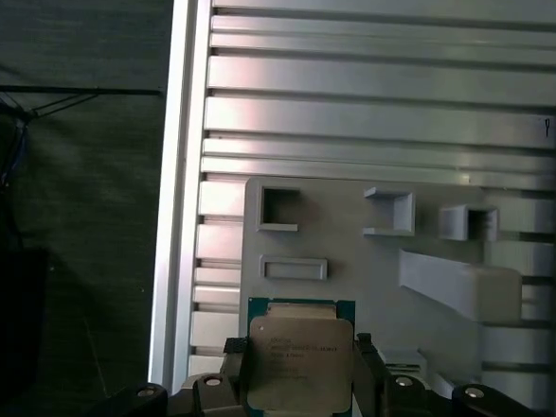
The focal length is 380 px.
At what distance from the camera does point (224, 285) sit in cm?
34.6

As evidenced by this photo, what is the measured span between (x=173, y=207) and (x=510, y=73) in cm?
34.0

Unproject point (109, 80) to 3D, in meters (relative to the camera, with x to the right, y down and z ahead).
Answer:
(-0.561, -0.425, 1.237)

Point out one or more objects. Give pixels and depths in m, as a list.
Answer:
- slatted aluminium table (374, 88): 0.351 m
- dark floor (72, 212): 1.210 m
- grey plate (355, 259): 0.337 m
- cpu (298, 362): 0.153 m

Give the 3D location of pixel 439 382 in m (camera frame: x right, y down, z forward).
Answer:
(0.141, 0.153, 0.328)

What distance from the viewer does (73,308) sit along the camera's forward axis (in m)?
1.187

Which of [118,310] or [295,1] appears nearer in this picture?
[295,1]

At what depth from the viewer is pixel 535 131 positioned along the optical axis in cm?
34.8

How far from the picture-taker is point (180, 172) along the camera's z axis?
352mm

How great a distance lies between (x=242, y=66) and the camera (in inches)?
13.92

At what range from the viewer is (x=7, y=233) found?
1187 millimetres

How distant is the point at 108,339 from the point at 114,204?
43.0 cm

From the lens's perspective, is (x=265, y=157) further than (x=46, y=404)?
No

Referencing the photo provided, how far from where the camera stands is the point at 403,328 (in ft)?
1.098

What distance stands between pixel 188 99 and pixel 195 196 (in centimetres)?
9.4

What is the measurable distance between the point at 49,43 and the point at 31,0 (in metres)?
0.168

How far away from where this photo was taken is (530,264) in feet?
1.124

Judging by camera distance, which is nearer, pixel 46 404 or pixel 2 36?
pixel 46 404
